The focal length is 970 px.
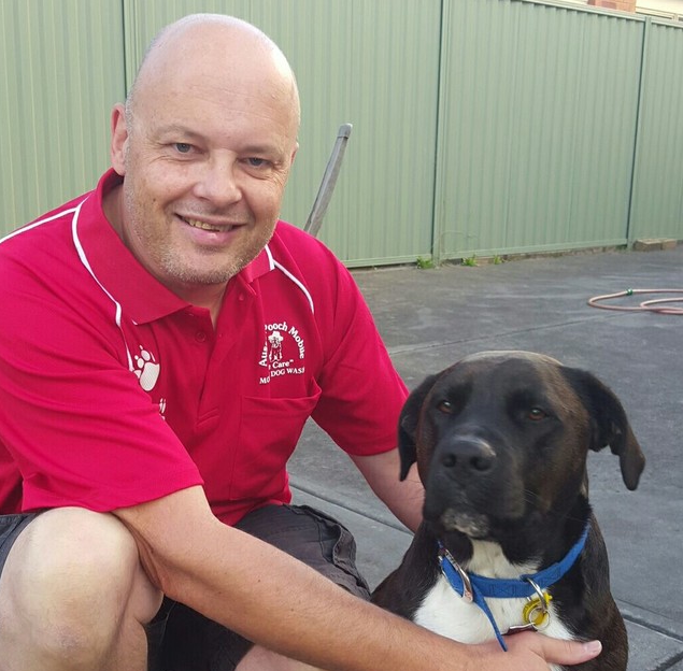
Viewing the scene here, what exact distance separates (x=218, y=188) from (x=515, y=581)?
3.58ft

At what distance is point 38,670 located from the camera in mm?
1823

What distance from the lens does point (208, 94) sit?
6.79ft

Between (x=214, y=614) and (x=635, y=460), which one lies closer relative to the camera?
(x=214, y=614)

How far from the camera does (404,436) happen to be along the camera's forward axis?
8.14ft

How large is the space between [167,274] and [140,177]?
0.73 ft

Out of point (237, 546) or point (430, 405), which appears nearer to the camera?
point (237, 546)

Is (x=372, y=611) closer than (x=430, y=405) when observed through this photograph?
Yes

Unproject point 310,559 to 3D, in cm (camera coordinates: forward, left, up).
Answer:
(231, 7, -53)

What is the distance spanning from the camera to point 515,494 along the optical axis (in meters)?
2.09

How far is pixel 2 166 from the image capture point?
24.6 ft

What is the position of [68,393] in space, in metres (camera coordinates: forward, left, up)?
(1.91, 0.54, -0.11)

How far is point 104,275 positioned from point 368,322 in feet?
2.54

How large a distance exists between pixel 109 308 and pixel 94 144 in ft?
20.5

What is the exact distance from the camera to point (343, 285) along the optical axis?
8.37 ft

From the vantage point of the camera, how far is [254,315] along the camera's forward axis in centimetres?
234

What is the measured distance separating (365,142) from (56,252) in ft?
26.1

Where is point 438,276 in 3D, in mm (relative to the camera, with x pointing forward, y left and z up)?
(9772, -971, 588)

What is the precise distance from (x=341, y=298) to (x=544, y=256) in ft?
31.6

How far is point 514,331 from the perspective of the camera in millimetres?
7028

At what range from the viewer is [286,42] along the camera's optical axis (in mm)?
8942
